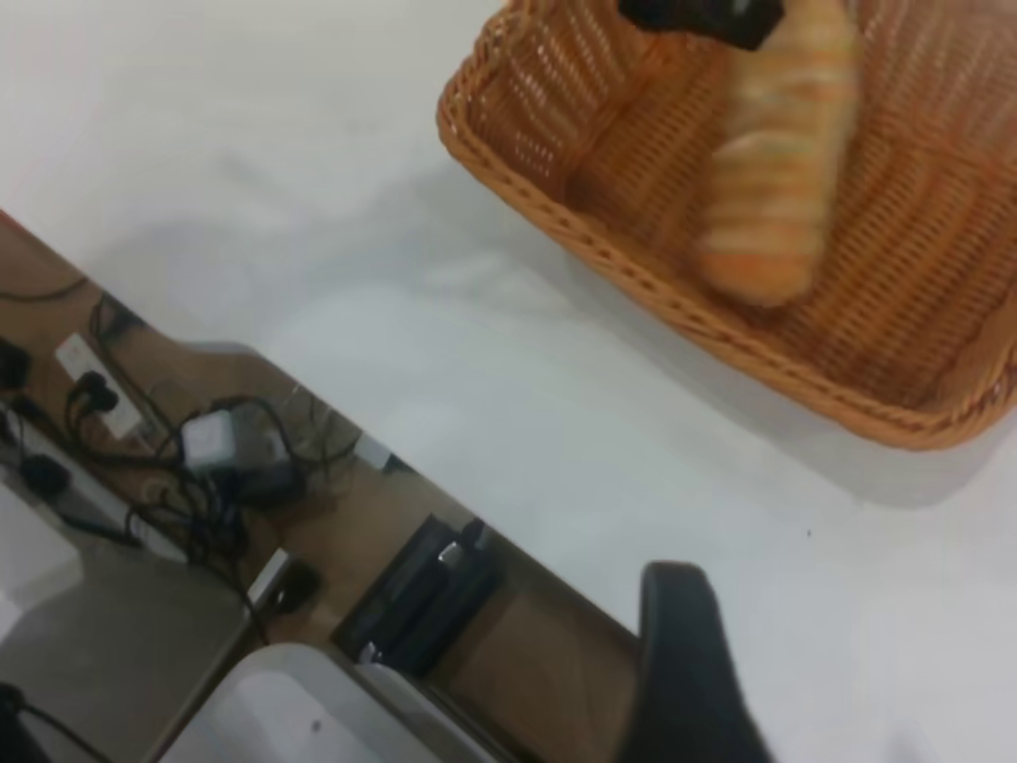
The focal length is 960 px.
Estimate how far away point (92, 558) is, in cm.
111.0
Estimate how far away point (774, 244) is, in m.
0.439
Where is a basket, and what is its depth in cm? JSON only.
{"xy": [636, 269], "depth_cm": 42.2}
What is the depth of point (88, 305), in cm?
179.3
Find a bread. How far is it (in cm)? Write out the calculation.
Pixel: (779, 161)
Edges: (724, 137), (843, 162)
Apparent size = √((843 - 724)² + (162 - 137)²) = 122 px
Real size ≈ 5.9 cm
Depth = focal length × real size / apparent size = 960 × 5.9 / 122 = 46.4 cm
